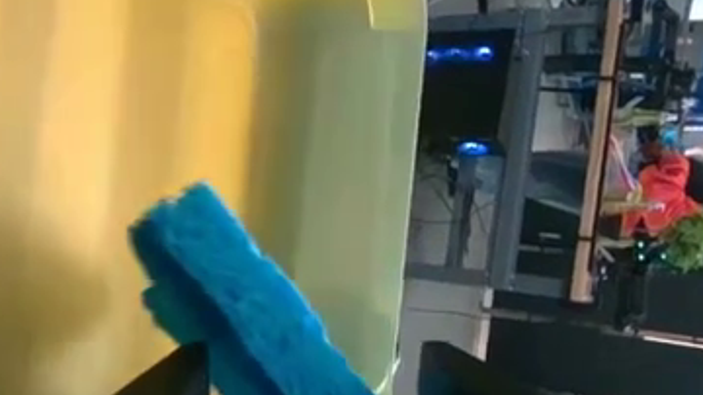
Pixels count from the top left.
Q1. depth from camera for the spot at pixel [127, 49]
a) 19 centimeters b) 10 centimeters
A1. a) 19 centimeters

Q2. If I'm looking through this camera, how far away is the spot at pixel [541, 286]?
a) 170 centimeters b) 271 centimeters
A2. b) 271 centimeters

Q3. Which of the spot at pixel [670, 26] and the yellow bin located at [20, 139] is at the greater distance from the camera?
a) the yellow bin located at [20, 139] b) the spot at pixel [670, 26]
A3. b) the spot at pixel [670, 26]

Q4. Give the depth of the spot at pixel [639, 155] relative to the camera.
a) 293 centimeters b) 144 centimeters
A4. a) 293 centimeters

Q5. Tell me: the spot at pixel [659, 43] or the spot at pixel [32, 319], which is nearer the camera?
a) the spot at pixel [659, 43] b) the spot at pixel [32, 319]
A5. b) the spot at pixel [32, 319]

